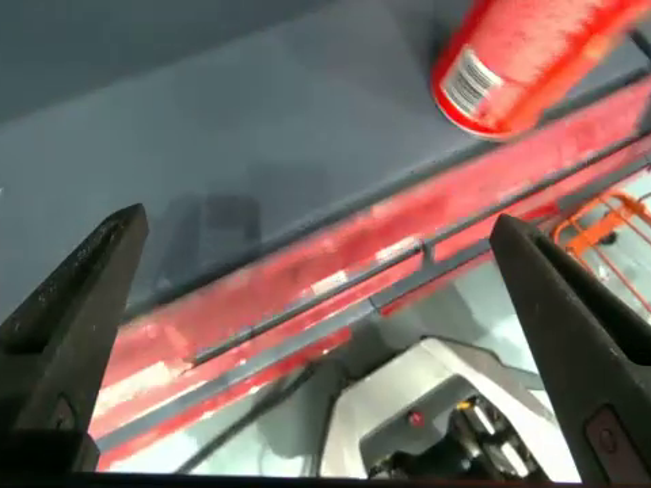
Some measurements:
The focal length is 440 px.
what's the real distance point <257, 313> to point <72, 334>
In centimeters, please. 16.4 centimeters
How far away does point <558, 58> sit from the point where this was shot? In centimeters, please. 20.3 centimeters
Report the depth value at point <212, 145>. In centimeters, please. 23.6 centimeters
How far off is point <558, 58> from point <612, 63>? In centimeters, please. 12.8 centimeters
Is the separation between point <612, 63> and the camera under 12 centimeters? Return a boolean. false
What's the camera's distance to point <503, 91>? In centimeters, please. 22.9 centimeters
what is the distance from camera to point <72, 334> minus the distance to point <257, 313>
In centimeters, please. -16.2 centimeters
